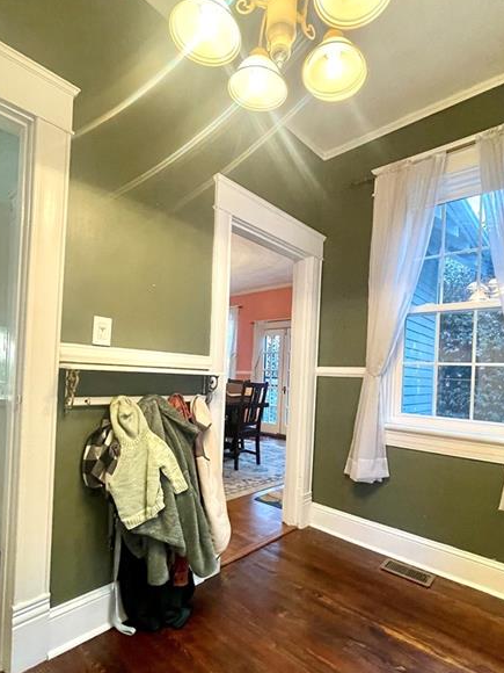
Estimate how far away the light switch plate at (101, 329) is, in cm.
153.5
